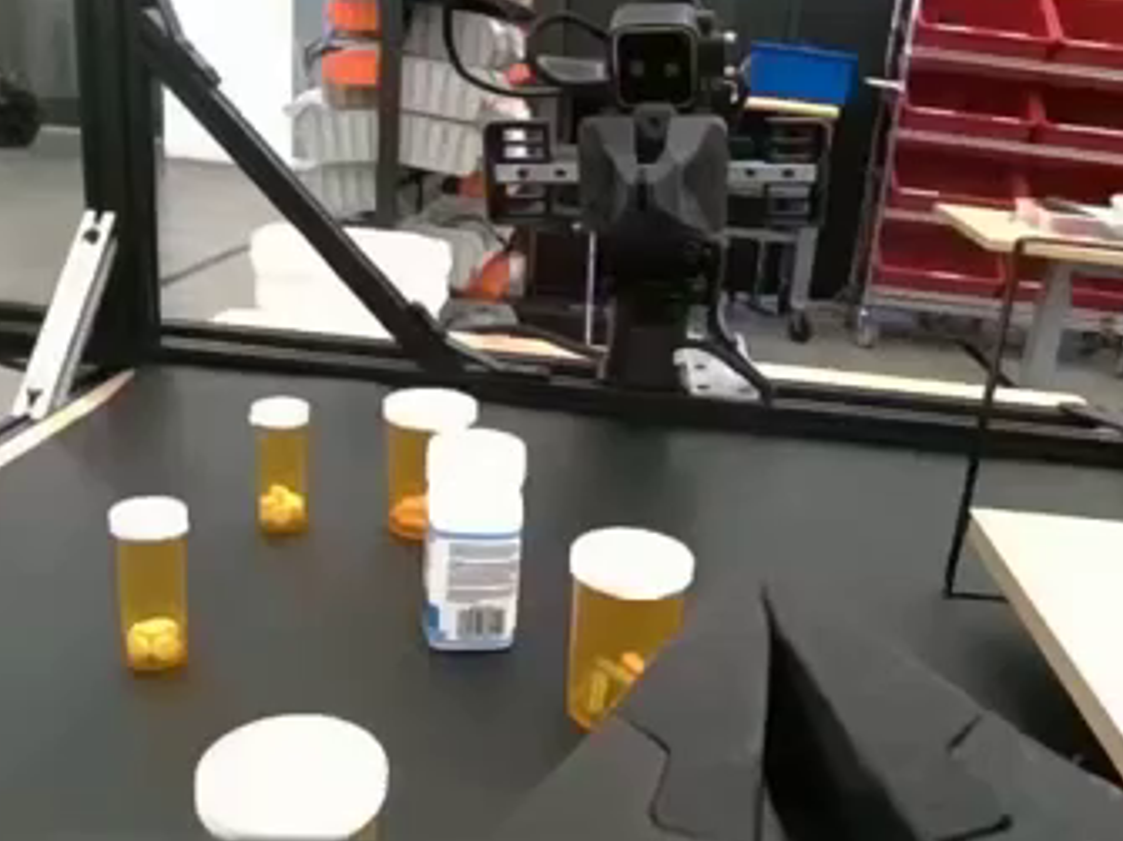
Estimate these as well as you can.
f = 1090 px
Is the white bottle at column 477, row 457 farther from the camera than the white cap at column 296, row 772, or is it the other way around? the white bottle
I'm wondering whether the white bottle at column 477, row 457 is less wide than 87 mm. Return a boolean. true
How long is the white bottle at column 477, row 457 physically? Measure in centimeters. 8.9 cm
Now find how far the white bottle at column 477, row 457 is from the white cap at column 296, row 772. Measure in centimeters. 18.6 cm
